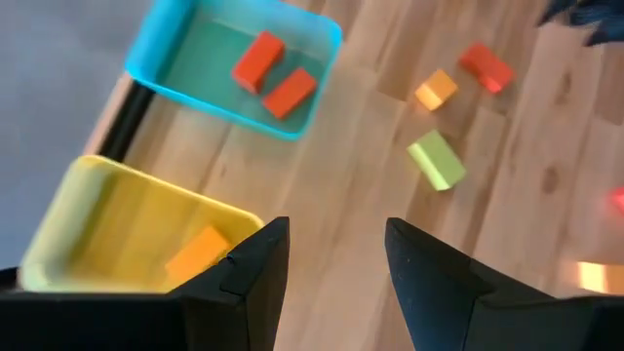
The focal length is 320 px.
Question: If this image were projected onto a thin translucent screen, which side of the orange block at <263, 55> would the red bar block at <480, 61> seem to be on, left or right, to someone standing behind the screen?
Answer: left

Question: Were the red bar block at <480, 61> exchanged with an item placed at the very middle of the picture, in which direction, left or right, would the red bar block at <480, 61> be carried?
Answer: left

